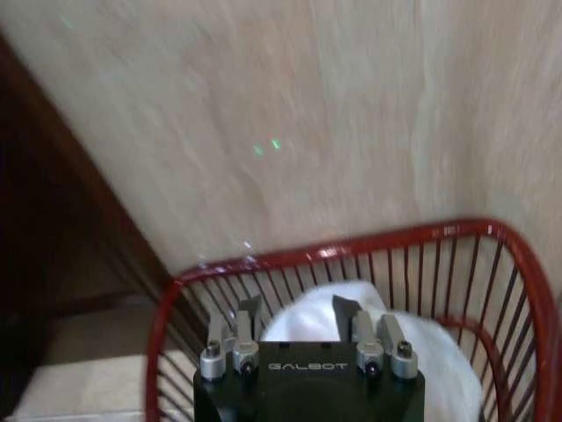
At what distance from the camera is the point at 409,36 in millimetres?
200

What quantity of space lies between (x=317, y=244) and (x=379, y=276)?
0.076m

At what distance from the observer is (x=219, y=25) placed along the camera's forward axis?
0.213m

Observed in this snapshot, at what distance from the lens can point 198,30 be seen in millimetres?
216

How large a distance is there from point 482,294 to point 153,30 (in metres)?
0.364

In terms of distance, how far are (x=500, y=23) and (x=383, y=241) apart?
0.526 ft

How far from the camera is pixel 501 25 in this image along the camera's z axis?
0.188 meters

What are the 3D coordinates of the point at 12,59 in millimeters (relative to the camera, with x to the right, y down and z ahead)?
(-233, -100, 242)

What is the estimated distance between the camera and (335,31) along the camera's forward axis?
0.670ft

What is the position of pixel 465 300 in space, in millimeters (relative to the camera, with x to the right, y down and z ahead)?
(198, 70, 308)

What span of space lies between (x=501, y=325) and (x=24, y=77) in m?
0.498

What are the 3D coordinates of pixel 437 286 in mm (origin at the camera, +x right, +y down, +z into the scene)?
(167, 58, 308)

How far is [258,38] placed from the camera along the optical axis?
0.214 m

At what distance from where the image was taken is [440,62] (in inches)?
8.10

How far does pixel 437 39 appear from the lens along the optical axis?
198 millimetres

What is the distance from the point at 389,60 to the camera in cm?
21.0

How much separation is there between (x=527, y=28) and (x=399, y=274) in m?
0.193
